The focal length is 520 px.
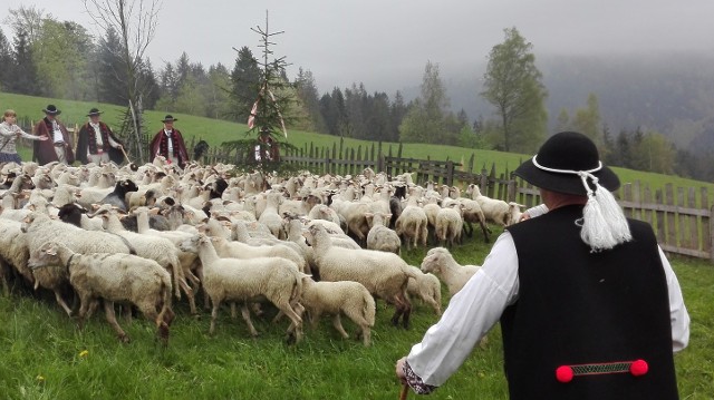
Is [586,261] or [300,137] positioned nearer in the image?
[586,261]

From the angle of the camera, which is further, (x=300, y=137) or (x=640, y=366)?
(x=300, y=137)

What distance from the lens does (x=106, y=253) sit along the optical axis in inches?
223

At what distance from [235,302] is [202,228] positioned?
3.49 feet

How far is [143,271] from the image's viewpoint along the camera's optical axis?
5.20 metres

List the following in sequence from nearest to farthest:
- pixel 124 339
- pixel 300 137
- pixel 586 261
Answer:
pixel 586 261, pixel 124 339, pixel 300 137

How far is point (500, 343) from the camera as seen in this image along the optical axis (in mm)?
6192

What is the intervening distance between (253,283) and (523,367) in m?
3.93

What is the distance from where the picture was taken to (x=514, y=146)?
197 ft

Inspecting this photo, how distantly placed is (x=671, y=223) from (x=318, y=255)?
9891 mm

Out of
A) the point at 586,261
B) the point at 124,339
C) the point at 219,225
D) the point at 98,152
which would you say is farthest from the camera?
the point at 98,152

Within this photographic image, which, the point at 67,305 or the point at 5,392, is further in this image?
the point at 67,305

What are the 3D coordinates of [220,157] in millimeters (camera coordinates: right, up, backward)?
(-6632, 2053, -24965)

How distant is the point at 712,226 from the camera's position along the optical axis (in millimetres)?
11458

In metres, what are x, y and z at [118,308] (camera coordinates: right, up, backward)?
(-2.89, -1.31, -6.18)

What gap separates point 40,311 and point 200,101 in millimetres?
71392

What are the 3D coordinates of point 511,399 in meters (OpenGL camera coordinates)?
(0.68, -0.88, -2.32)

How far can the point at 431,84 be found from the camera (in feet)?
228

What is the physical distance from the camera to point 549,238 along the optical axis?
2198 millimetres

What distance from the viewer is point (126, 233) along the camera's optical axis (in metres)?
6.66

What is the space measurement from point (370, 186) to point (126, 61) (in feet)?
39.4

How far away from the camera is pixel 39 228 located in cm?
611

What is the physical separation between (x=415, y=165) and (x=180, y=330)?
51.7 ft
